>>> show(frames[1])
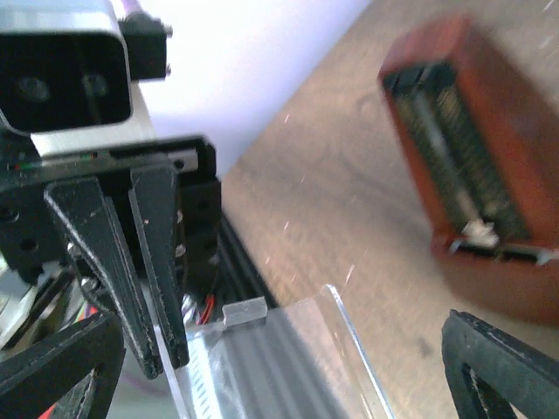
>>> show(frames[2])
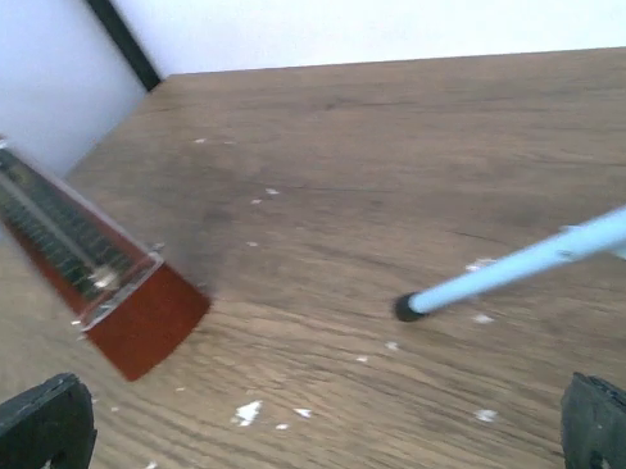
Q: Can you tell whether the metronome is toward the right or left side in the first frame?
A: right
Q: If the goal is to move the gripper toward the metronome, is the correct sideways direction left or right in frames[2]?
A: left
